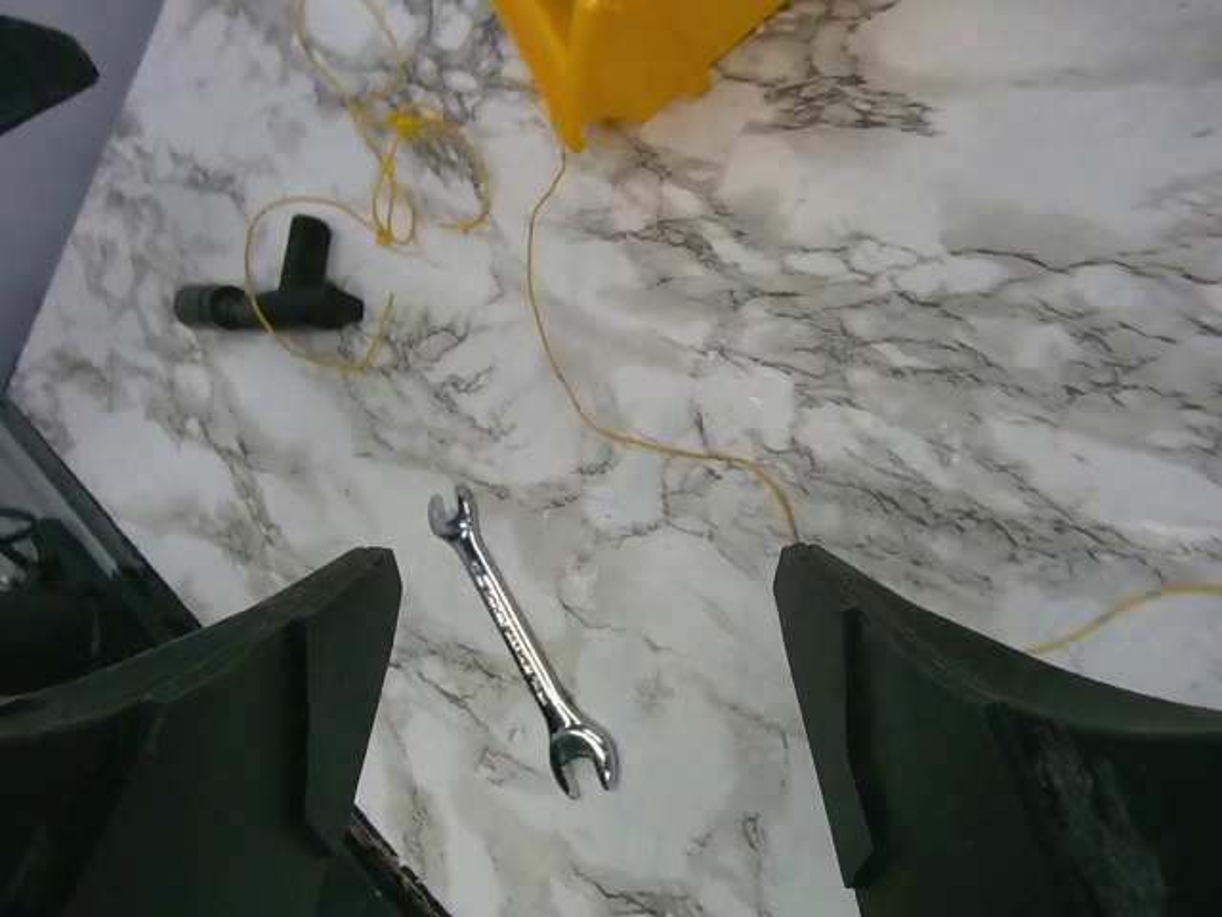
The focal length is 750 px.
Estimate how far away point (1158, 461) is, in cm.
22.7
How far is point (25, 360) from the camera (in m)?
0.57
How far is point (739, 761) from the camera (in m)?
0.28
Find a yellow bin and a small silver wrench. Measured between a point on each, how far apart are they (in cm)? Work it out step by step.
Yellow bin: at (608, 58), depth ≈ 27.7 cm
Small silver wrench: at (579, 736), depth ≈ 30.5 cm
Offset in the image plane ≈ 26.2 cm
Depth offset = 30.5 − 27.7 = 2.8 cm
Distance = √(offset in the image plane² + depth offset²) = √(26.2² + 2.8²) = 26.3 cm
